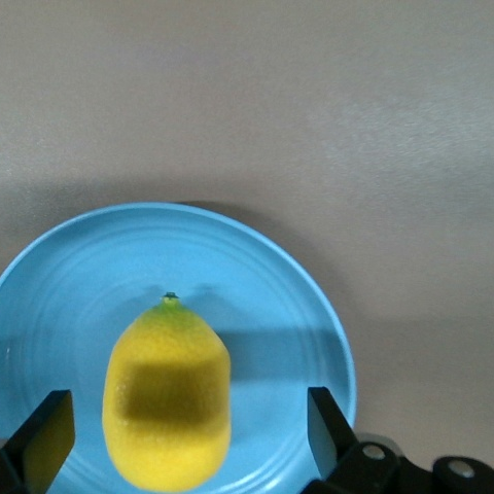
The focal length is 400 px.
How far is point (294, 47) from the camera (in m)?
0.191
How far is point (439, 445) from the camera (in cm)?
21.8
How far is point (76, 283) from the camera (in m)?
0.208
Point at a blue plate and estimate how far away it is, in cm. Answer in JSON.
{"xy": [288, 310], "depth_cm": 19.9}
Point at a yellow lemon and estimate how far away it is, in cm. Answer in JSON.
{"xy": [166, 402], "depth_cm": 16.2}
